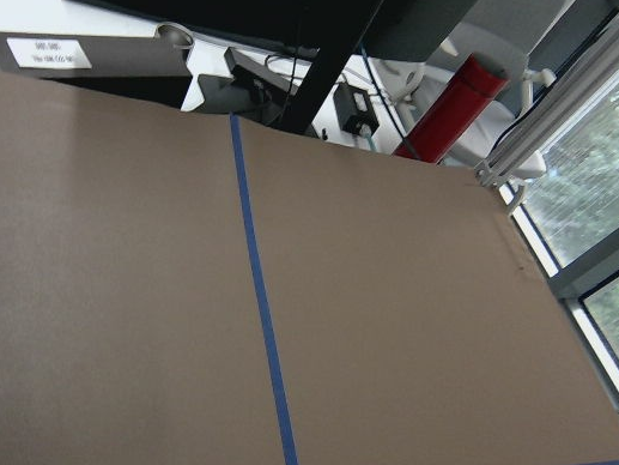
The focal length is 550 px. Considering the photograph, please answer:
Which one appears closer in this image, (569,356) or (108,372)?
(108,372)

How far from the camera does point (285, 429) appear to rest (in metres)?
0.421

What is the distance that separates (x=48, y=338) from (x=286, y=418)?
0.604 ft

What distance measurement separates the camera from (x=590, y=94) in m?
0.666

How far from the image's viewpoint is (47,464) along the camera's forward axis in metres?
0.333

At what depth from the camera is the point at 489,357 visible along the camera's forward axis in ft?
1.880

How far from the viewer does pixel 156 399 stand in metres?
0.388

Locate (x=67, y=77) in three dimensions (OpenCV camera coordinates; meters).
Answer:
(-0.263, -0.168, 0.583)

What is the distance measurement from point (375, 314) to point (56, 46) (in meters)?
0.460

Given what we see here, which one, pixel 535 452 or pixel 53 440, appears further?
pixel 535 452

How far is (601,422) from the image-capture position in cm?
59.2

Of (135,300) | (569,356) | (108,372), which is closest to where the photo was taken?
(108,372)

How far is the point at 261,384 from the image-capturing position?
0.434 m

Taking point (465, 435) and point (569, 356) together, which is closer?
point (465, 435)

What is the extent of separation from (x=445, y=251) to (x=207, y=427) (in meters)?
0.360

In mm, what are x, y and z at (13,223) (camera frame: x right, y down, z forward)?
(-228, -7, 416)

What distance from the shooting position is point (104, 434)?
35.9cm

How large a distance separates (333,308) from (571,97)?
0.405 m

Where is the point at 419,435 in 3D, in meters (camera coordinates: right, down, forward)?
(0.092, 0.171, 0.475)

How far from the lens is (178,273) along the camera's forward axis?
0.460 meters

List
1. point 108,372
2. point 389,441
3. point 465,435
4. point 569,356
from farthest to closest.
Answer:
point 569,356 > point 465,435 > point 389,441 > point 108,372

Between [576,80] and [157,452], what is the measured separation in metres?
0.604

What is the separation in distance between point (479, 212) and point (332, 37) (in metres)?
0.293
